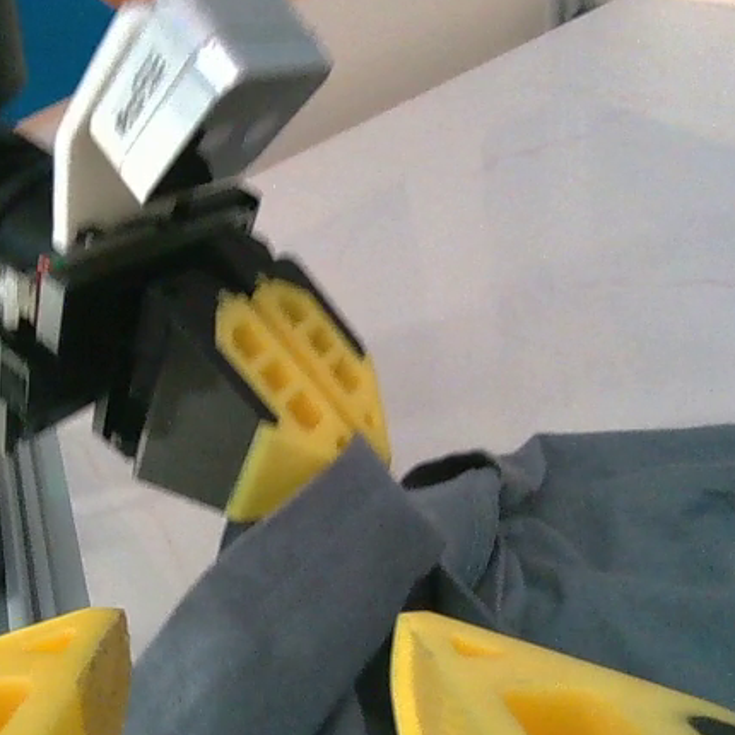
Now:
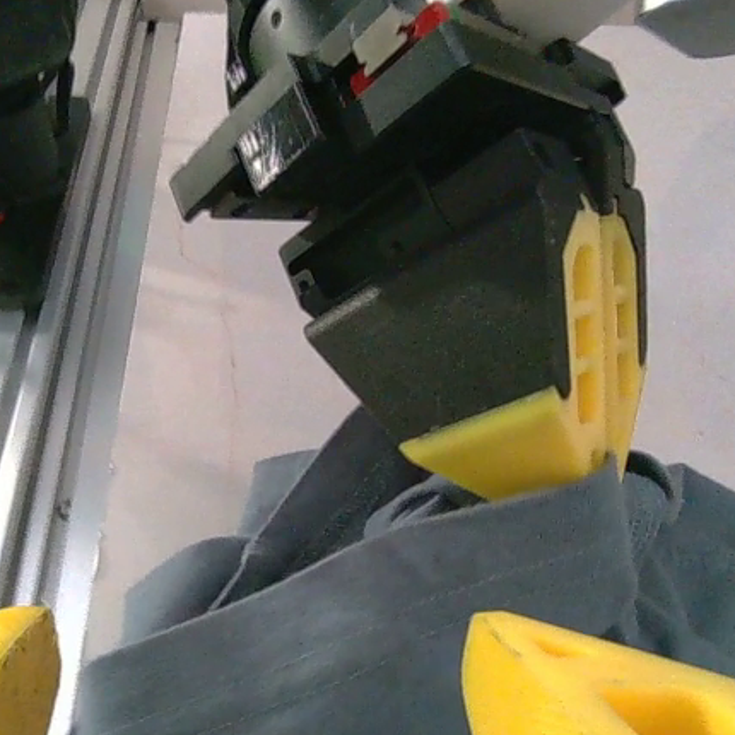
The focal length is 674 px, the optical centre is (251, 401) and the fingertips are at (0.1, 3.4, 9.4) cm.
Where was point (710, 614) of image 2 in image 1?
[603, 541]
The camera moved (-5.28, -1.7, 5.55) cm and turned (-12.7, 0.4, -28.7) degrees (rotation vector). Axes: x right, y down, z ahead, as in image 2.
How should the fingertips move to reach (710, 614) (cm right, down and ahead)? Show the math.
In image 1: (603, 541)
Lens distortion: small
Without the rotation = (603, 541) rotated by (12.7, -0.4, 28.7) degrees = (512, 538)
Parallax in x = 512 − 710 = -198 px
Pixels from centre = 512 − 251 = 261 px
Depth = (focal length × move right − pixels from centre × move ahead) / parallax = (674 × (-5.28) − 261 × 5.55) / (-198) = (-3558.72 − 1448.55) / (-198) = -5007.27 / (-198) = 25.3 cm
Right of the camera ≈ 17.5 cm
Down from the camera ≈ 8.1 cm
From the fingertips = (right, down, depth) − fingertips = (17.5, 8.1, 25.3) − (0.1, 3.4, 9.4) = (17.4, 4.7, 15.9) cm
Between the fingers? no
